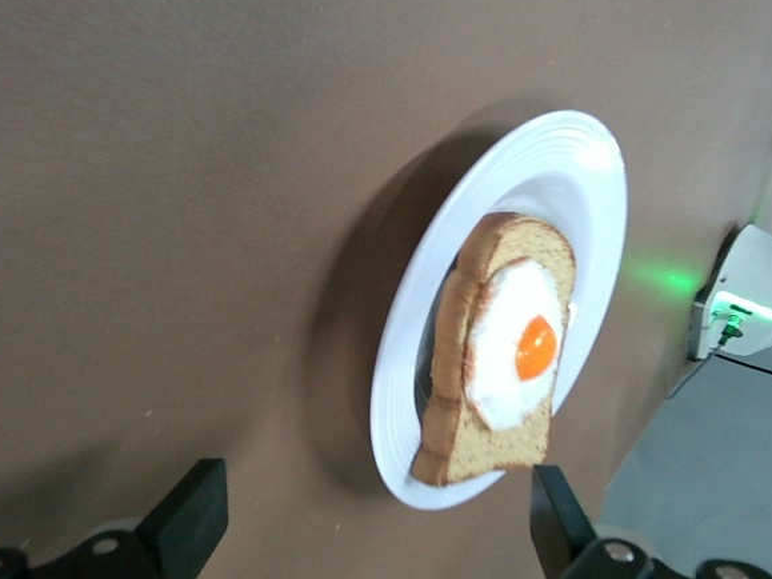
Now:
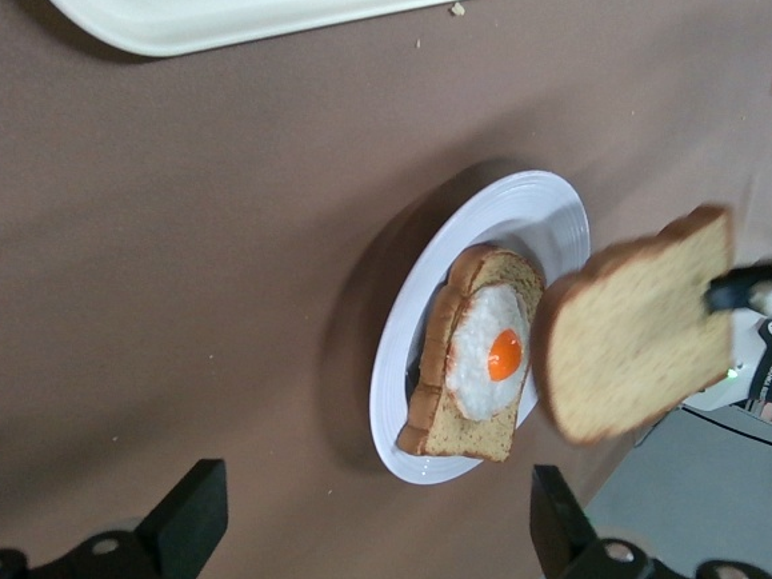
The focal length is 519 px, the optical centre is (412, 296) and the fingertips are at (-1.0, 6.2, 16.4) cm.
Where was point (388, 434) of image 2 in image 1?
[398, 461]
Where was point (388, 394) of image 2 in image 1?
[393, 419]
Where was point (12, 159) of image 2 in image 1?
out of view
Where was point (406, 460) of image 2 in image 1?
[422, 491]
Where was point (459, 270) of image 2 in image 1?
[470, 248]
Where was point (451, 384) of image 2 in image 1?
[472, 395]
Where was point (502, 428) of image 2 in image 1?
[535, 428]
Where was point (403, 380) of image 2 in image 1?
[411, 393]
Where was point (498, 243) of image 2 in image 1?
[515, 209]
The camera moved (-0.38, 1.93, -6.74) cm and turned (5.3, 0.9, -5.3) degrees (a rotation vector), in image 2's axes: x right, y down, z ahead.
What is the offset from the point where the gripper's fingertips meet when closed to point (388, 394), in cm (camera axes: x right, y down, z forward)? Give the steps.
Match in image 1: (393, 419)
Lens distortion: small
With the camera's turn undone = (393, 419) rotated by (-5.3, -0.9, 5.3) degrees = (370, 468)
Parallax in y = 468 - 394 = 74 px
Pixels from centre = 468 - 296 = 172 px
Depth = (focal length * move down - pixels from centre * move ahead) / parallax = (519 * 1.93 - 172 * (-6.74)) / 74 = (1001.67 - (-1159.28)) / 74 = 2160.95 / 74 = 29.2 cm
Right of the camera = (x - centre x) * depth / focal length = (388 - 412) * 29.2 / 519 = -1.4 cm
Down from the camera = (y - centre y) * depth / focal length = (394 - 296) * 29.2 / 519 = 5.5 cm
From the fingertips = (right, down, depth) - fingertips = (-1.4, 5.5, 29.2) - (-1.0, 6.2, 16.4) = (-0.4, -0.7, 12.8) cm
If I closed now, would that point be between the fingertips? no
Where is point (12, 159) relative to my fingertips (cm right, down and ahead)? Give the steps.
Match in image 1: out of view, so can't triangulate
Estimated depth ≈ 16.1 cm
Right of the camera ≈ -12.6 cm
Down from the camera ≈ -4.3 cm
From the fingertips = (right, down, depth) - fingertips = (-12.6, -4.3, 16.1) - (-1.0, 6.2, 16.4) = (-11.6, -10.5, -0.3) cm
If I closed now, would that point be between the fingertips? no
